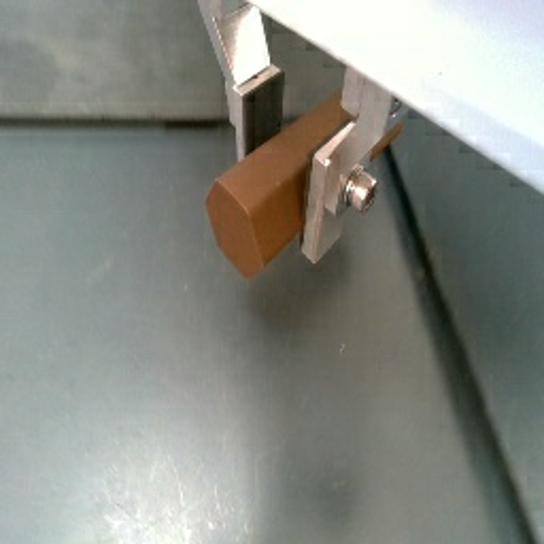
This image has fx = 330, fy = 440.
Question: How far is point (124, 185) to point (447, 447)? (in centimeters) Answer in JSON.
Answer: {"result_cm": 20.2}

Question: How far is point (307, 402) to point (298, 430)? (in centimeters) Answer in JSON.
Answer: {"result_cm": 1.0}

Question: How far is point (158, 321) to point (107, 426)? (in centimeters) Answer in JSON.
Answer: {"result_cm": 4.1}

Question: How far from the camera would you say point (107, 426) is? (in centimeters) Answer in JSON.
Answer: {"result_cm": 13.9}

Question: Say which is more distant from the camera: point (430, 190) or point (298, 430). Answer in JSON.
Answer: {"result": "point (430, 190)"}

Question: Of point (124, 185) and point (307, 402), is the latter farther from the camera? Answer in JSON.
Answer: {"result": false}

